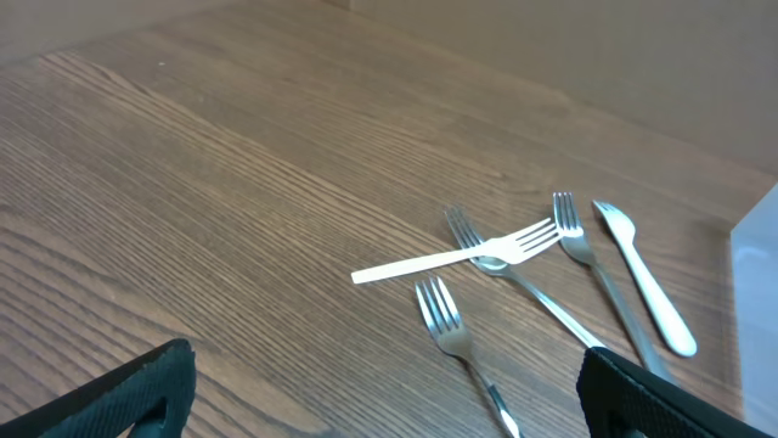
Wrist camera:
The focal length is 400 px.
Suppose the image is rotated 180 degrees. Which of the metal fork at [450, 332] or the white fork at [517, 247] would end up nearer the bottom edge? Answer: the white fork
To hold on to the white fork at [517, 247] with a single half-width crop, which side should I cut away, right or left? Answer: left
